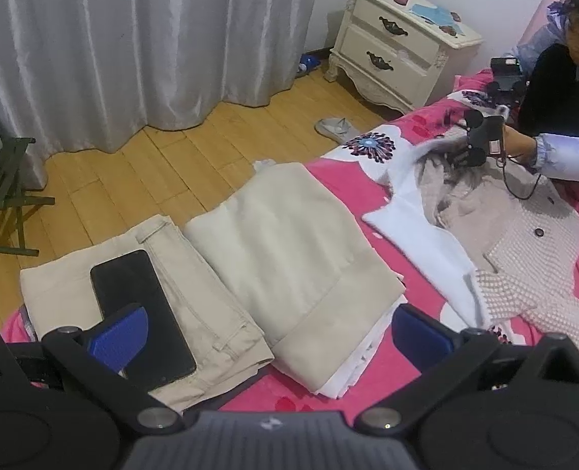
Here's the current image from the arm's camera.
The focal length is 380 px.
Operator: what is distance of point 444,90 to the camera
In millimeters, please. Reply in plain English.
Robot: I'd say 1469 mm.
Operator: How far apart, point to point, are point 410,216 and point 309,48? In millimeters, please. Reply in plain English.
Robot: Just about 1378 mm.
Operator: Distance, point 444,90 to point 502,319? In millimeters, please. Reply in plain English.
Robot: Best guess: 1178 mm.
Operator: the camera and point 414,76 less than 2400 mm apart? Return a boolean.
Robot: true
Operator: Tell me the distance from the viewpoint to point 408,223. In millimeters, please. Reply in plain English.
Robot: Roughly 716 mm.
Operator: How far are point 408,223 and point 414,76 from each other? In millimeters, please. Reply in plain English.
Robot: It comes to 1008 mm.
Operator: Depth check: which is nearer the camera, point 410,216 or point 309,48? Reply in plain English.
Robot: It looks like point 410,216 is nearer.
